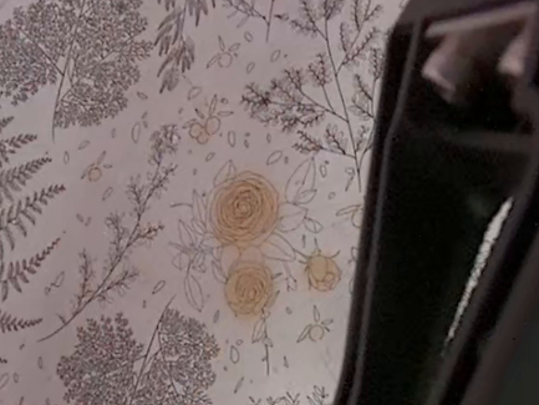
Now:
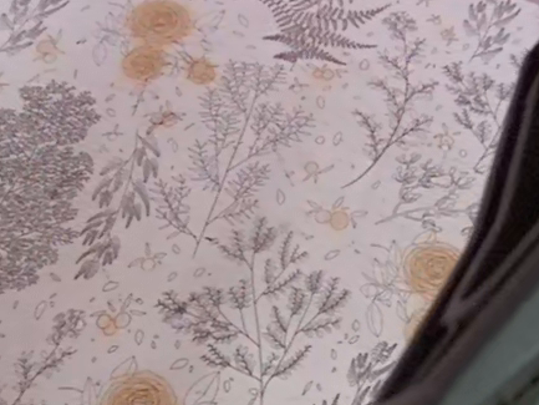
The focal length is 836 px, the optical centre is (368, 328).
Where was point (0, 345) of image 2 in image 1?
[110, 176]
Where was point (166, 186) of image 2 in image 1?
out of view
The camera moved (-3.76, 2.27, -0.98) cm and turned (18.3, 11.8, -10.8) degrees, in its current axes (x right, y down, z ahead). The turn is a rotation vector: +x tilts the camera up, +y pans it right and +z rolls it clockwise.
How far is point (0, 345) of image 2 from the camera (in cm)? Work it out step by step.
Match in image 1: (110, 176)
Lens distortion: small, but non-square pixels can throw off triangulation
Depth by eye ≈ 44.8 cm
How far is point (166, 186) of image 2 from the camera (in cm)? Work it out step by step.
Match in image 1: out of view, so can't triangulate
Depth by eye ≈ 51.0 cm
